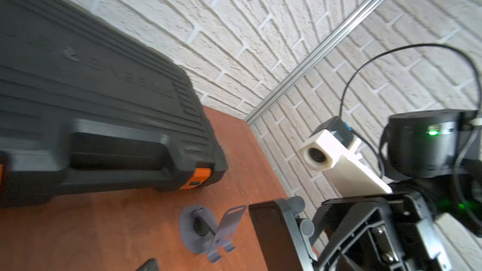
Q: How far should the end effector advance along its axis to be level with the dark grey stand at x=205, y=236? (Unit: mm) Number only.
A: 165
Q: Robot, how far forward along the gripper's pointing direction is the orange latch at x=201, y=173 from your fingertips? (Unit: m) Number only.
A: 0.202
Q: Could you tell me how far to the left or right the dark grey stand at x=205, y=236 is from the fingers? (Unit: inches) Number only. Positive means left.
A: +3.0
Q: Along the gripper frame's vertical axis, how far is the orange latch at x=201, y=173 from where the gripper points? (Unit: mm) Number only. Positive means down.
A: +69
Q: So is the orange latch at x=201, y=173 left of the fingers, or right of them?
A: left
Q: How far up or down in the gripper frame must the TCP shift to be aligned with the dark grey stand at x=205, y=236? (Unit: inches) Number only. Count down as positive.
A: +6.6
